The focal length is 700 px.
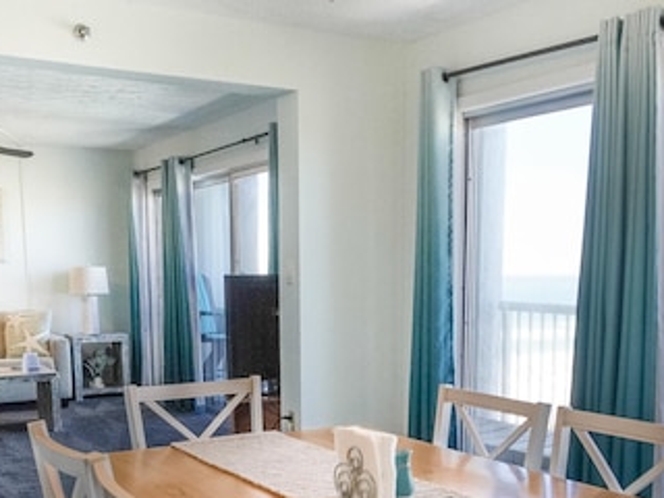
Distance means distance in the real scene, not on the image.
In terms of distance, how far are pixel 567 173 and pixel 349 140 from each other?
3.79 ft

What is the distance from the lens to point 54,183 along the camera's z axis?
6.73 m

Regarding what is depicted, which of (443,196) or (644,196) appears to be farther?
(443,196)

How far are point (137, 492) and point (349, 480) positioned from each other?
1.74 ft

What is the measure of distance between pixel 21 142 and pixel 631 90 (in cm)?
538

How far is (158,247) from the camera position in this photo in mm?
6592

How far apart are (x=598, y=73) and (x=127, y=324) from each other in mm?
5476

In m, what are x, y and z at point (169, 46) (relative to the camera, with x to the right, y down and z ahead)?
(-0.78, -0.95, 3.33)

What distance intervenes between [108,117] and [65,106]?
46 centimetres

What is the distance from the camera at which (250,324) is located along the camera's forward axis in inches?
165

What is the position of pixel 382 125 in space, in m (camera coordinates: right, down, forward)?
(0.28, -0.69, 4.02)

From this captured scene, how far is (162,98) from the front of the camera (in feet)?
15.9

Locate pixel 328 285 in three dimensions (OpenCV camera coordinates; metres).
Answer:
(-0.02, 0.21, 3.85)

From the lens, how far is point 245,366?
4.23 metres

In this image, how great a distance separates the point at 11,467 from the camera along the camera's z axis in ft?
13.5

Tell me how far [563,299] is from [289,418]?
62.1 inches

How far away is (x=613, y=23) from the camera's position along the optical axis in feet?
9.46

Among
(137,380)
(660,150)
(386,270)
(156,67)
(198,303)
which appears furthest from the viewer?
(137,380)

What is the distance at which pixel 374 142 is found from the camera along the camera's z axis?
399 centimetres

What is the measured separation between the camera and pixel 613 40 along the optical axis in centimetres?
289

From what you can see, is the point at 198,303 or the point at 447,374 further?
the point at 198,303

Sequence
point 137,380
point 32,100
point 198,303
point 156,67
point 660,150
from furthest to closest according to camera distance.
1. point 137,380
2. point 198,303
3. point 32,100
4. point 156,67
5. point 660,150

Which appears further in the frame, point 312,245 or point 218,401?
point 218,401
